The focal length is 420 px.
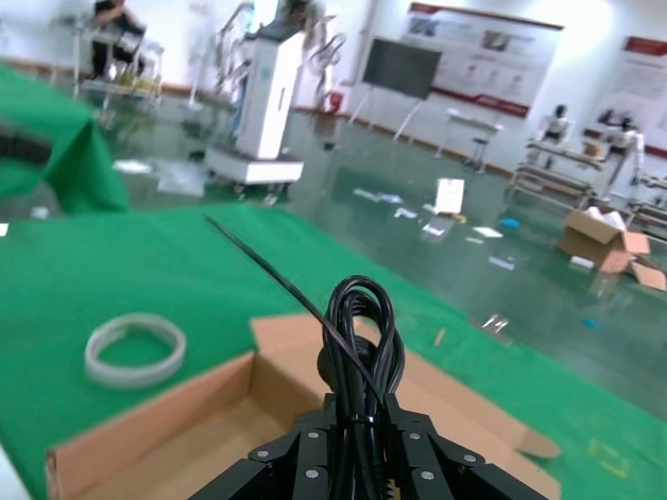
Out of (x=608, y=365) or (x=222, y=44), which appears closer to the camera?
(x=608, y=365)

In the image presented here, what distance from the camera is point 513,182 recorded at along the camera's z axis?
5.889 metres

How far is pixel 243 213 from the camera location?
2.783 feet

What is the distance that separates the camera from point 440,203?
3983 mm

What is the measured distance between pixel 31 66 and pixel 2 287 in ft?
18.057

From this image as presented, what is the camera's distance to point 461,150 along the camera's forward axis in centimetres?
620.4

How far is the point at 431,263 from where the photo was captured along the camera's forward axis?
9.850 ft

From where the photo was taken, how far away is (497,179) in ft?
19.830

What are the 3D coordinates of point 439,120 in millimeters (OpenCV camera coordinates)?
(1577, -1935, 6196)

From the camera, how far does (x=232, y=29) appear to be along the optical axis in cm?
569.1

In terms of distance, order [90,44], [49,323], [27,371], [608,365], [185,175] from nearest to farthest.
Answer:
[27,371] < [49,323] < [608,365] < [185,175] < [90,44]

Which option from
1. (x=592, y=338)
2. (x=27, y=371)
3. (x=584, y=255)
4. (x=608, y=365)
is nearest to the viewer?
(x=27, y=371)

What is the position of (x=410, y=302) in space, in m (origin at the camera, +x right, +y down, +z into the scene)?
(0.126, 0.086, 0.683)

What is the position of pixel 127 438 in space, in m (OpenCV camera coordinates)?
(-0.150, 0.138, 0.302)

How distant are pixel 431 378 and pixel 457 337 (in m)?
0.131

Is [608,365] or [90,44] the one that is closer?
[608,365]

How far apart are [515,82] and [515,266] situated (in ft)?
11.660

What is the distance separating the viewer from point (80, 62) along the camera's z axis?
472.4 cm

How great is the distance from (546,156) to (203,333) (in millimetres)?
6280

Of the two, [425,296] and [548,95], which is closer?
[425,296]

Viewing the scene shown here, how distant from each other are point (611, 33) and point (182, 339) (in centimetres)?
700.2

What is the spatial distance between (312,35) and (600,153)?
14.699 feet

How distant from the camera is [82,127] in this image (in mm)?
1180
